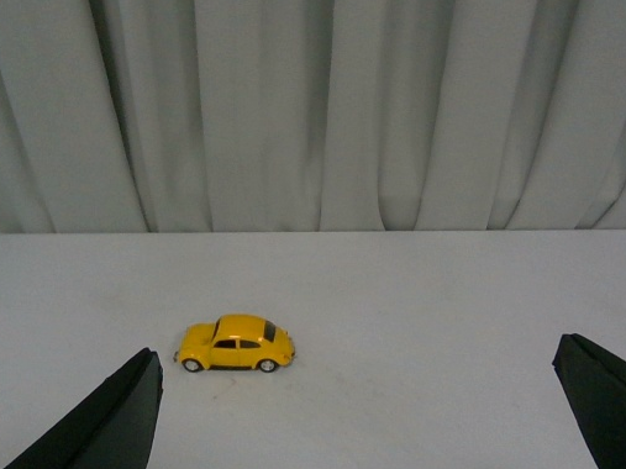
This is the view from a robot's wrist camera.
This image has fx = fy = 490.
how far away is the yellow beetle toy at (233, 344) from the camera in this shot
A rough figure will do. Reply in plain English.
The depth is 407 millimeters.
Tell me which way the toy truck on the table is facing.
It's a toy car, facing left.
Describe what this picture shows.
A small yellow toy car sits on a pale tabletop in front of a grey curtain, with dark gripper fingers at the lower left and right edges.
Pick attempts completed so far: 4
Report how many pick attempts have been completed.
4 pick attempts
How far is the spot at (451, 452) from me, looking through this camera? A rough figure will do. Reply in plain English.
About 373 millimeters.
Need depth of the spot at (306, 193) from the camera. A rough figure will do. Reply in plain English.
Around 617 millimeters.
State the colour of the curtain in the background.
The curtain is grey.
